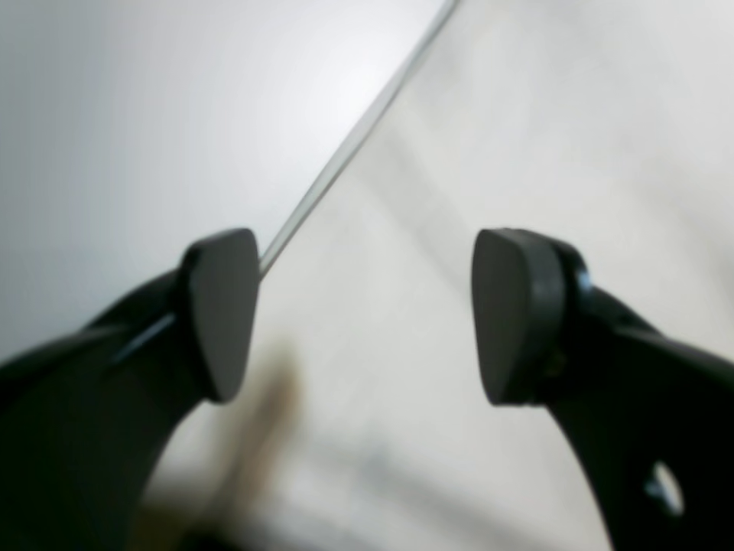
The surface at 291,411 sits 0.202 m from the camera.
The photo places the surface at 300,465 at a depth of 0.204 m.
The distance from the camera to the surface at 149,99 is 0.175 m.
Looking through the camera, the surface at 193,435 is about 0.189 m away.
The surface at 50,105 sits 0.163 m from the camera.
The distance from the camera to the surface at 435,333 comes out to 0.227 m.
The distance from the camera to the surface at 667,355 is 0.059 m.
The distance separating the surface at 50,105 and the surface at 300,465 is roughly 0.189 m.
